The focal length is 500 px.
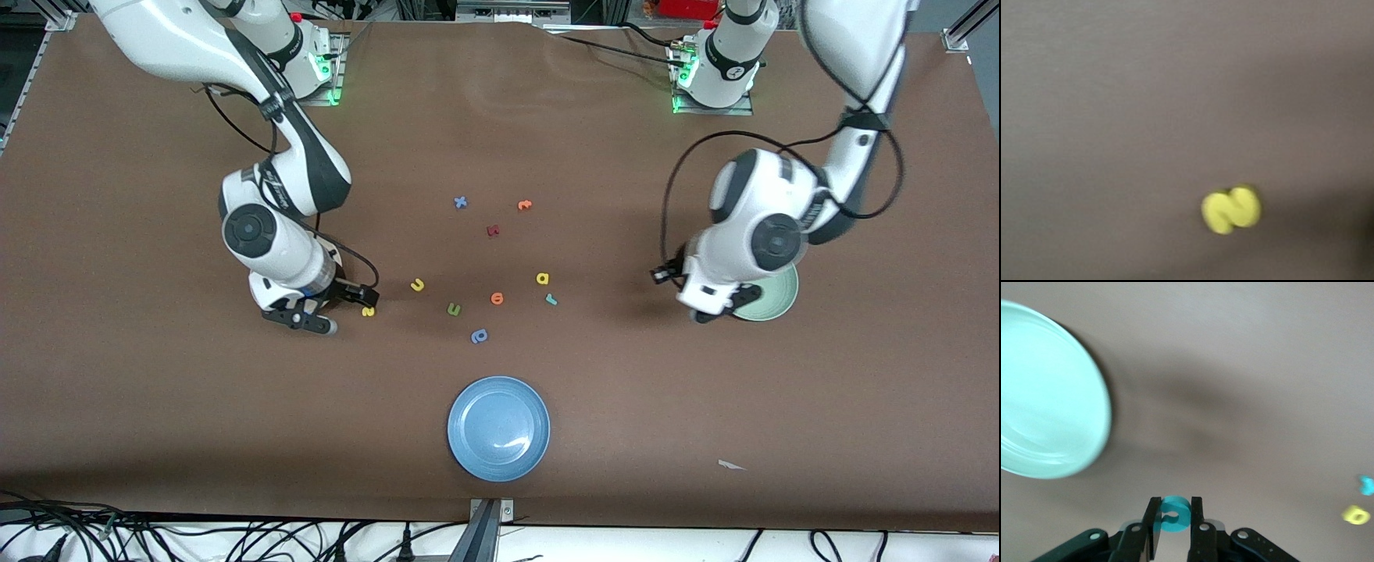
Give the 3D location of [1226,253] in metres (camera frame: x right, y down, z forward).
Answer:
(0.020, 0.056, 0.250)

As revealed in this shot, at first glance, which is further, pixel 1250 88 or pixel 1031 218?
pixel 1031 218

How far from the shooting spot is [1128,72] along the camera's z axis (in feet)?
0.785

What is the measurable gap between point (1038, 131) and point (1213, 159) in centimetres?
8.6

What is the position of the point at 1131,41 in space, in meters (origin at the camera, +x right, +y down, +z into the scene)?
(-0.026, -0.046, 0.236)

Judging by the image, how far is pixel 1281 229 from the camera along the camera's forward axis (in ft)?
0.792

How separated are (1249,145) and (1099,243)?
92mm

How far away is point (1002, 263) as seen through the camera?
0.900 feet

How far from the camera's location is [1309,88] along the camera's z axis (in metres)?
0.224

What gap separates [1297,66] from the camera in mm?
223

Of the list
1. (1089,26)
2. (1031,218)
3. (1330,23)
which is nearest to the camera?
(1330,23)

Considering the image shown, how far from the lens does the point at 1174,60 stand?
234 mm

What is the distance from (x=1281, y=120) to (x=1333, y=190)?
0.137ft

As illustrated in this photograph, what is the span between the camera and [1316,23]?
0.218 m

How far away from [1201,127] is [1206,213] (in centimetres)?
4.2

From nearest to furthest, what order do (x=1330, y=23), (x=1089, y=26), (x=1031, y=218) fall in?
(x=1330, y=23)
(x=1089, y=26)
(x=1031, y=218)

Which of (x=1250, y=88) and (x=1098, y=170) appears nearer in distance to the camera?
(x=1250, y=88)

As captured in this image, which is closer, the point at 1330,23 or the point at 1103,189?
the point at 1330,23

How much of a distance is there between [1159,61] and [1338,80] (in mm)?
83

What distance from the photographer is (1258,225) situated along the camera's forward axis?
0.243 m

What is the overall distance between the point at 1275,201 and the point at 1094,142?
0.092 m

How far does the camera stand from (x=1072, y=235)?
0.864 ft

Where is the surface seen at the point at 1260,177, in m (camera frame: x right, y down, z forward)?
(0.035, 0.018, 0.238)
